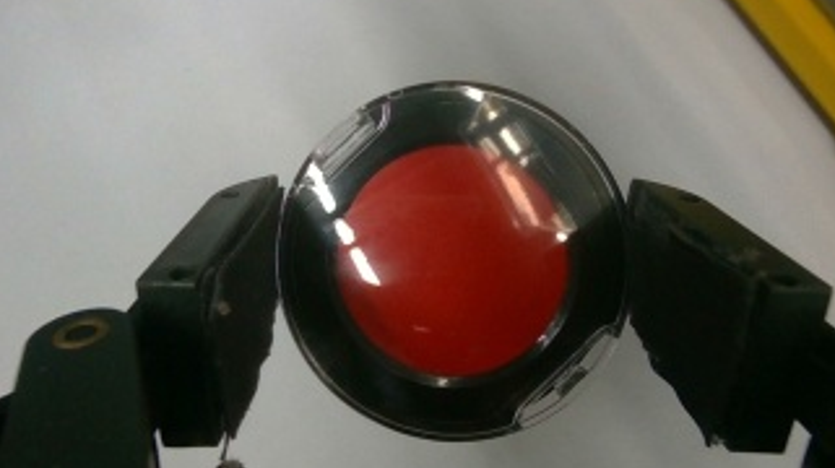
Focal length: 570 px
Prompt: Is the round red-centred case's width bigger than 23 mm? Answer yes or no.
Response: Yes.

Prompt: Let me know the depth of the round red-centred case. Use millimetres. Tell me briefly.
Response: About 85 mm.

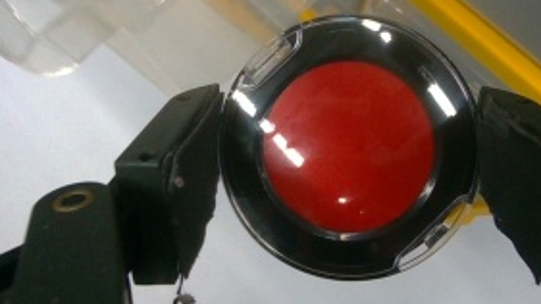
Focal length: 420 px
Prompt: Is the red-and-black disc's width bigger than 37 mm? Answer yes or no.
Response: Yes.

Prompt: Let me know the depth of the red-and-black disc. Use millimetres. Tell me briefly.
Response: About 87 mm.

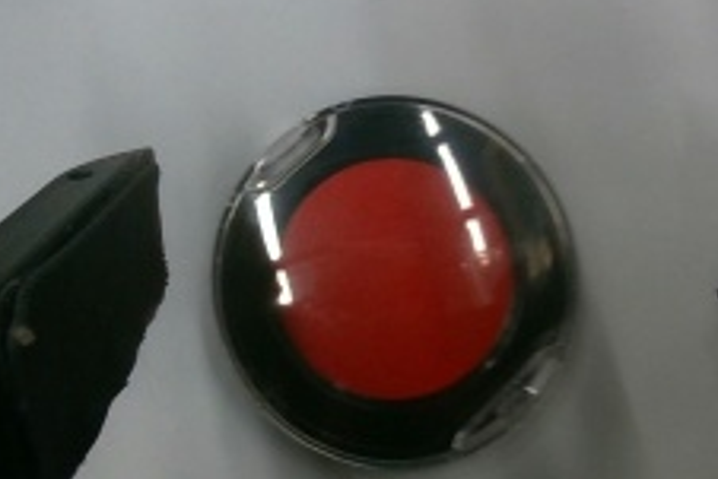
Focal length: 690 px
Prompt: Is the red disc's width bigger than 70 mm? Answer yes or no.
Response: No.

Prompt: Let me know the depth of the red disc. Use millimetres. Tell me briefly.
Response: About 118 mm.

